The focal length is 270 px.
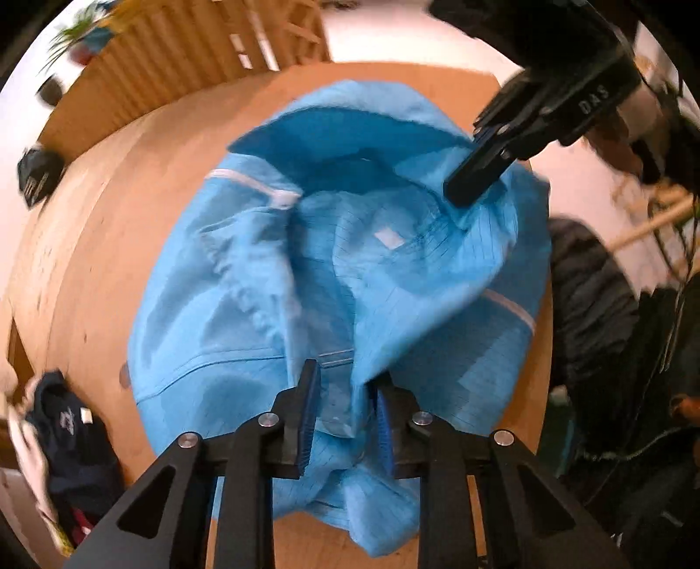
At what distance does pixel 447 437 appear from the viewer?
68 mm

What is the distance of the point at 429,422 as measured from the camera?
76 mm

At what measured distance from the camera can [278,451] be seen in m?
0.067

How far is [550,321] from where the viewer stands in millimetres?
172

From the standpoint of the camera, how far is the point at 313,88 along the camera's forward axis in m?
0.311

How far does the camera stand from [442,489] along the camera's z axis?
50mm
